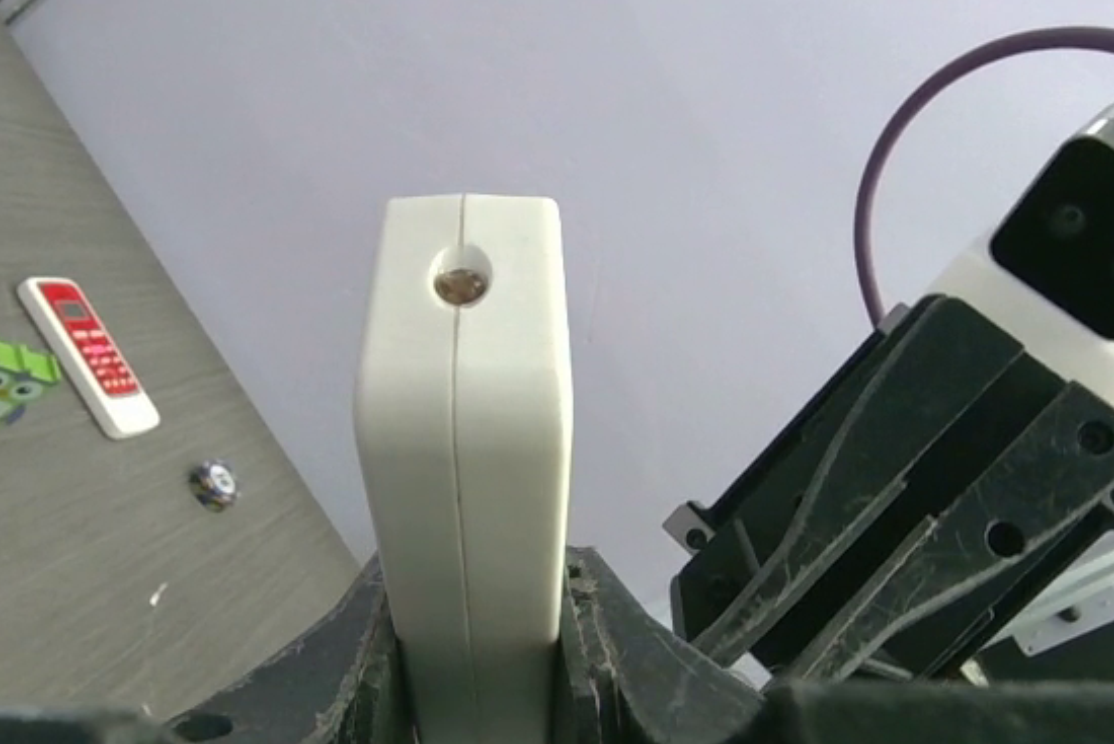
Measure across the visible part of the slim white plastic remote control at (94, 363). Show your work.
True span ≈ 13.4 cm
Opposite edges: (41, 278), (137, 432)
Apparent span = √((137 - 41)² + (432 - 278)²) = 181 px
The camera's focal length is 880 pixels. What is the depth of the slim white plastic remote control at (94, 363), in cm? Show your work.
Distance from the camera = focal length × true span / apparent span = 880 × 13.4 / 181 = 65.1 cm
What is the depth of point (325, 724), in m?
0.070
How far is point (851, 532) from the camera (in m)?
0.189
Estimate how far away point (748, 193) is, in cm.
79.5
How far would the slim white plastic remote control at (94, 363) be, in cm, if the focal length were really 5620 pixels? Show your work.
Distance from the camera = focal length × true span / apparent span = 5620 × 13.4 / 181 = 416.1 cm
